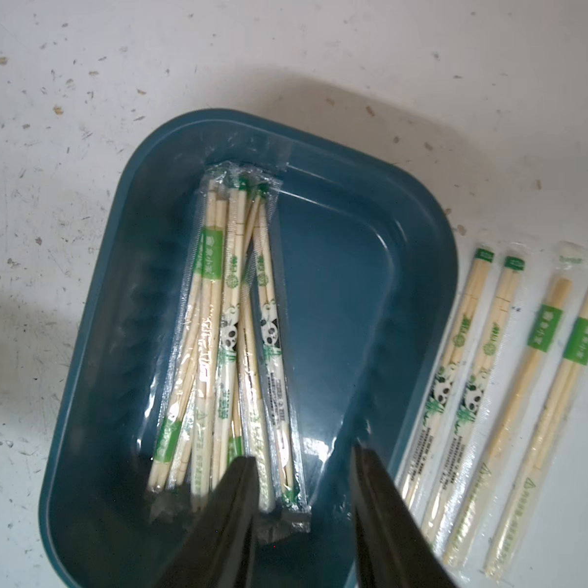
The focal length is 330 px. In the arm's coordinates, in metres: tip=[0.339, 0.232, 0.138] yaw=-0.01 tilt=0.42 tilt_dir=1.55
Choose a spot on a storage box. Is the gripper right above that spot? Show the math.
Storage box: pixel (330, 306)
Going straight down, the gripper lands at: (299, 360)
Gap right in the image: about 0.021 m
Gap up in the image: about 0.035 m
Image right, in the arm's axes = (cos(yaw), sin(yaw)) = (cos(-0.01), sin(-0.01)) = (1.000, -0.010)
Image up, in the arm's axes = (-sin(yaw), cos(yaw)) = (0.010, 1.000)
Move = gap right * image right + gap up * image up = 0.021 * (1.000, -0.010) + 0.035 * (0.010, 1.000) = (0.021, 0.035) m
Target = tip + move = (0.339, 0.232) + (0.021, 0.035) = (0.360, 0.267) m
Distance to move = sqrt(0.021^2 + 0.035^2) = 0.041 m
Lined up (within 0.02 m)? 0.041 >= 0.02, so no
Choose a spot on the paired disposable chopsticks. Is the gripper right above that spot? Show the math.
Paired disposable chopsticks: pixel (224, 330)
Going straight down, the gripper lands at: (299, 360)
Gap right in the image: about -0.048 m
Gap up in the image: about 0.022 m
Image right, in the arm's axes = (cos(yaw), sin(yaw)) = (cos(-0.01), sin(-0.01)) = (1.000, -0.010)
Image up, in the arm's axes = (-sin(yaw), cos(yaw)) = (0.010, 1.000)
Move = gap right * image right + gap up * image up = -0.048 * (1.000, -0.010) + 0.022 * (0.010, 1.000) = (-0.048, 0.022) m
Target = tip + move = (0.339, 0.232) + (-0.048, 0.022) = (0.291, 0.254) m
Distance to move = sqrt((-0.048)^2 + 0.022^2) = 0.053 m
Lined up (within 0.02 m)? 0.053 >= 0.02, so no
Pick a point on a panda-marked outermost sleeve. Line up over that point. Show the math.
Panda-marked outermost sleeve: pixel (270, 333)
Going straight down, the gripper lands at: (299, 360)
Gap right in the image: about -0.019 m
Gap up in the image: about 0.019 m
Image right, in the arm's axes = (cos(yaw), sin(yaw)) = (cos(-0.01), sin(-0.01)) = (1.000, -0.010)
Image up, in the arm's axes = (-sin(yaw), cos(yaw)) = (0.010, 1.000)
Move = gap right * image right + gap up * image up = -0.019 * (1.000, -0.010) + 0.019 * (0.010, 1.000) = (-0.019, 0.019) m
Target = tip + move = (0.339, 0.232) + (-0.019, 0.019) = (0.320, 0.251) m
Distance to move = sqrt((-0.019)^2 + 0.019^2) = 0.027 m
Lined up to begin with (within 0.02 m)? 0.027 >= 0.02, so no
